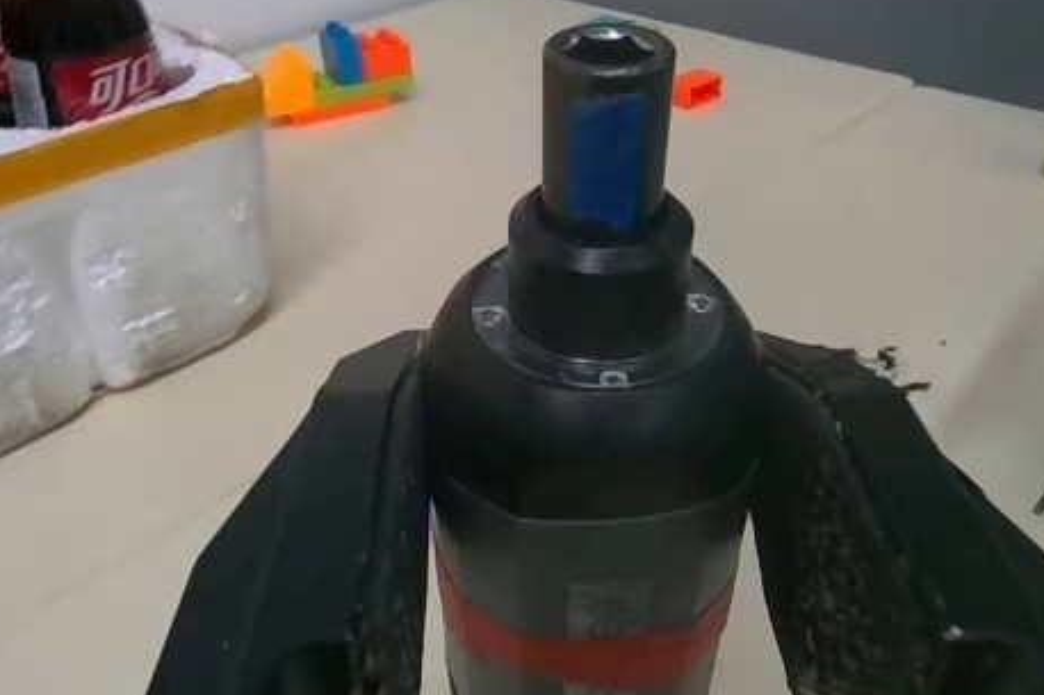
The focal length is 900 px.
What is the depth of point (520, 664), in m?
0.087
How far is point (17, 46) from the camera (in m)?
0.280
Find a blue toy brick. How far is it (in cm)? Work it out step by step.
Location: (343, 60)
Endpoints: (341, 23), (341, 83)
Size in the image = 83 - 23 = 60 px
Physical size ≈ 3.5 cm
Depth = focal length · physical size / size in the image = 900 · 3.5 / 60 = 52.5 cm
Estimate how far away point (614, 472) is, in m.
0.075
